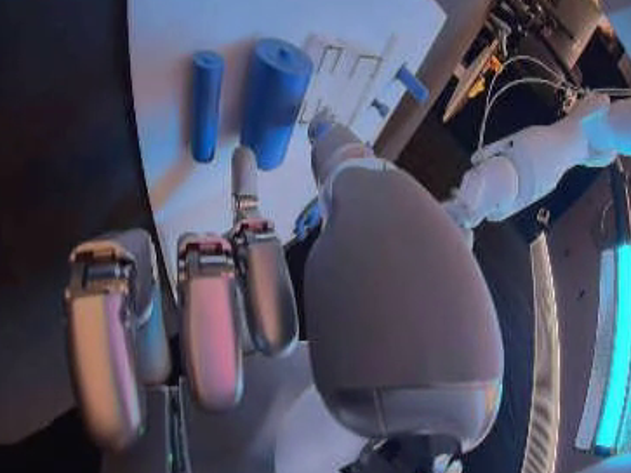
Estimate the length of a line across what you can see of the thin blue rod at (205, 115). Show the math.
Actual size: about 4.9 cm
Opposite edges: (203, 162), (208, 53)
Size in pixels = sqrt((208 - 203)^2 + (162 - 53)^2) = 109 px
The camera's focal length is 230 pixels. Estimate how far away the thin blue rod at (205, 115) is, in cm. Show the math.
Depth = focal length * actual size / size in pixels = 230 * 4.9 / 109 = 10.3 cm
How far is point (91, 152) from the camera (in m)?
0.086
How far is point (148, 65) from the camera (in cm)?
8.3
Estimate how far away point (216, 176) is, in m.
0.169
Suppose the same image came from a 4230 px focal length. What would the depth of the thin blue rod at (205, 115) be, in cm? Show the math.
Depth = focal length * actual size / size in pixels = 4230 * 4.9 / 109 = 190.2 cm
